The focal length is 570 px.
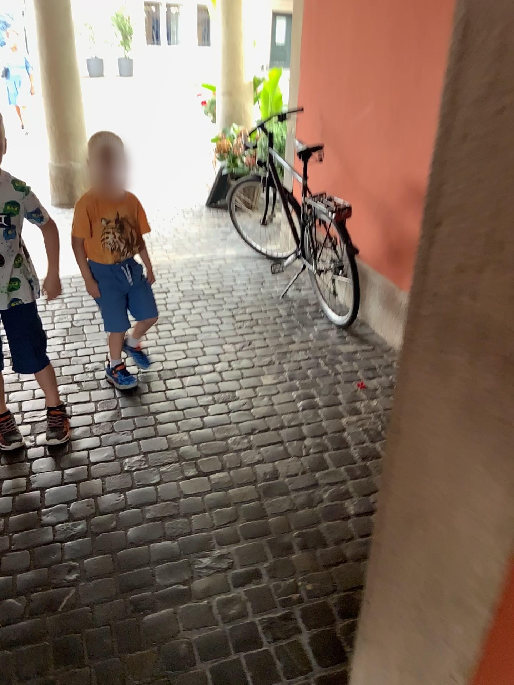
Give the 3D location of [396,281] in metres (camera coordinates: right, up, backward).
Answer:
(0.80, 0.31, -3.24)

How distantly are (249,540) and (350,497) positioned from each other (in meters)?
0.44

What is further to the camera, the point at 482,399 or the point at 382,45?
the point at 382,45

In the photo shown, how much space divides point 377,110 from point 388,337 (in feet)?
4.06

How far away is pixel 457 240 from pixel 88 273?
7.23 feet

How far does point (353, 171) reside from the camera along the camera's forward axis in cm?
340

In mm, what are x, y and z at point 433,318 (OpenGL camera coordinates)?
(175, 16, -560)

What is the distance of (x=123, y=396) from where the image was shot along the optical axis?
2658 millimetres

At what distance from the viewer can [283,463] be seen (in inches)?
89.4

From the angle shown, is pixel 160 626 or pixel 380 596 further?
pixel 160 626

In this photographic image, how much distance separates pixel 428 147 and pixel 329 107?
1.14 m

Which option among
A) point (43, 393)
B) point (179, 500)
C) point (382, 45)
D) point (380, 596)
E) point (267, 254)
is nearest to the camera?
point (380, 596)

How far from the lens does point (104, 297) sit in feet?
8.28

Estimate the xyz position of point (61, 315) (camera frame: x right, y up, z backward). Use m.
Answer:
(-1.18, 0.12, -3.46)

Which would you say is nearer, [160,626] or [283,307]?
[160,626]

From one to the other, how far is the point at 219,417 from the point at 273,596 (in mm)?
951

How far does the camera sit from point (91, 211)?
2.36 metres

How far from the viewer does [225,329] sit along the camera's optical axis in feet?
11.0

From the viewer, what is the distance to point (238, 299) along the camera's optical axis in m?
3.72

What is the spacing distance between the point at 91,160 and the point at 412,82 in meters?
1.60

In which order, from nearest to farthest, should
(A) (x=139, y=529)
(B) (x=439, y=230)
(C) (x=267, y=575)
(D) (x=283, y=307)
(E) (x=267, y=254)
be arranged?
(B) (x=439, y=230) → (C) (x=267, y=575) → (A) (x=139, y=529) → (D) (x=283, y=307) → (E) (x=267, y=254)

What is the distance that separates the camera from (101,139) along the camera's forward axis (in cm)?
222

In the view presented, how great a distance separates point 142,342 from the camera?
298 centimetres
